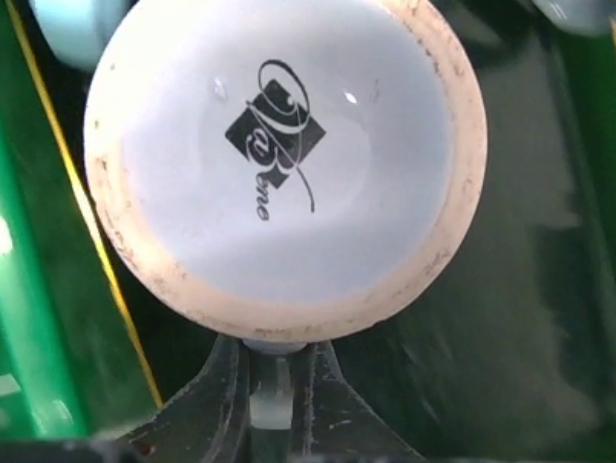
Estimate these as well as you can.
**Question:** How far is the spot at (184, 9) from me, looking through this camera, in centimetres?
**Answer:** 9.8

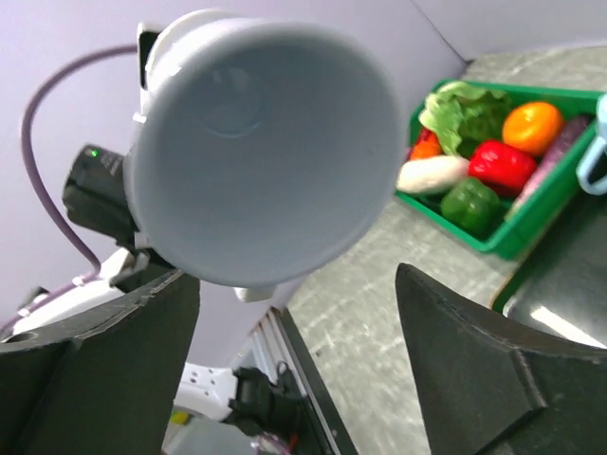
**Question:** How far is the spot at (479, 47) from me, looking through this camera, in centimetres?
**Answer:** 77.7

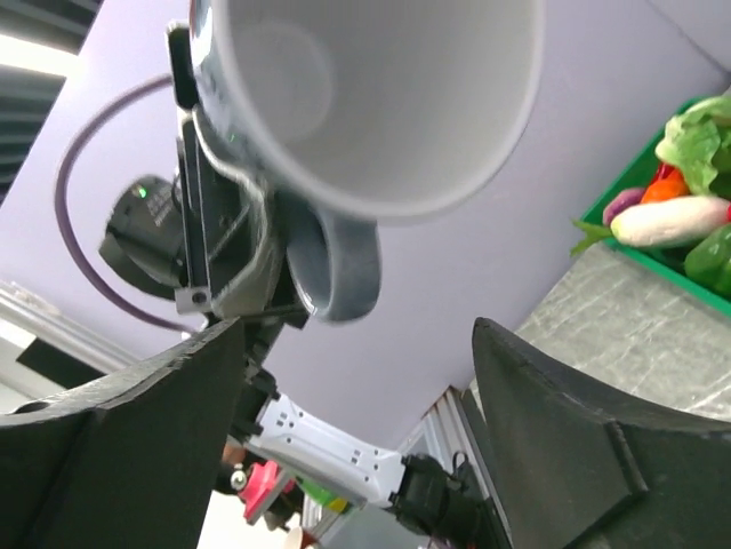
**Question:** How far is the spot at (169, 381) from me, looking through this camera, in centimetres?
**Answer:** 9.3

